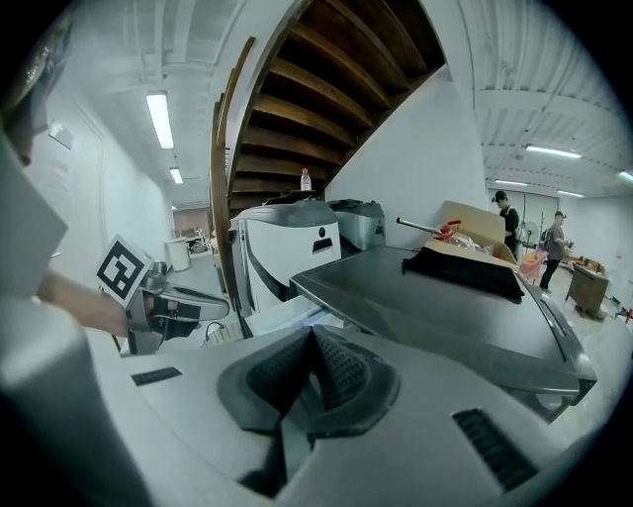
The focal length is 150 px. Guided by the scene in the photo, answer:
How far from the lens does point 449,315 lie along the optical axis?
0.192m

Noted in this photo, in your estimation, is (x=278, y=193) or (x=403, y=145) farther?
(x=278, y=193)

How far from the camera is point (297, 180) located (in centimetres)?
176.3

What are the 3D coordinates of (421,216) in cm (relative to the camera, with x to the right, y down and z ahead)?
(101.2, -33.8, 124.2)

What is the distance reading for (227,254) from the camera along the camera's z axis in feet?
4.522

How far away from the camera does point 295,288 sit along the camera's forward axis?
0.377 metres

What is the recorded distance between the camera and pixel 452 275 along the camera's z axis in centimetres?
30.4

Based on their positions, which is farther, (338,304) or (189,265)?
(189,265)

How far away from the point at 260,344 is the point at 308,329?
0.117ft

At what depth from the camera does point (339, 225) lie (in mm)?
1266

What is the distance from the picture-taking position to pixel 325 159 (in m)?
1.466

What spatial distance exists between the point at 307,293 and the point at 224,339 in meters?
0.832

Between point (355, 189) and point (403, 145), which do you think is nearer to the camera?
point (403, 145)

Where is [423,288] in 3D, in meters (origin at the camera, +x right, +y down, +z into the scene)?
(0.241, 0.083, 0.289)

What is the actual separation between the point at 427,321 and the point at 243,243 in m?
0.826

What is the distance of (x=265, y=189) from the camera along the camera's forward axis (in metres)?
1.546

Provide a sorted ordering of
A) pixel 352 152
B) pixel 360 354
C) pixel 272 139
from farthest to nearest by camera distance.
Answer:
pixel 352 152 → pixel 272 139 → pixel 360 354

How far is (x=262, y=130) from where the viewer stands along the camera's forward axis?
3.224 feet

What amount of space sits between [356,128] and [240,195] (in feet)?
4.711

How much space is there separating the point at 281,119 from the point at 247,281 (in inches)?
46.55

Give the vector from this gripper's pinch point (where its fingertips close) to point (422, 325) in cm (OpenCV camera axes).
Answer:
(16.9, 5.9, 7.9)

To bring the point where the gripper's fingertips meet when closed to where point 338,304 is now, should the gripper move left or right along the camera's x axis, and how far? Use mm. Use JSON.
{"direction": "right", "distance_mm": 48}

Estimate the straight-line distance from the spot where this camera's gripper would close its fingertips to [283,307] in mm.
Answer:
256

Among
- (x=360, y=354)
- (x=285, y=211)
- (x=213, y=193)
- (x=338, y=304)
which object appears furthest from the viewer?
(x=213, y=193)

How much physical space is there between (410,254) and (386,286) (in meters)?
0.315

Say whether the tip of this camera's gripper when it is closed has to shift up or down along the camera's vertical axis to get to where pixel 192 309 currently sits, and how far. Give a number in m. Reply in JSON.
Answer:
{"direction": "down", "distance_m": 0.025}

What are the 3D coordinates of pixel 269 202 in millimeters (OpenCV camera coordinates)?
(-252, -264, 762)
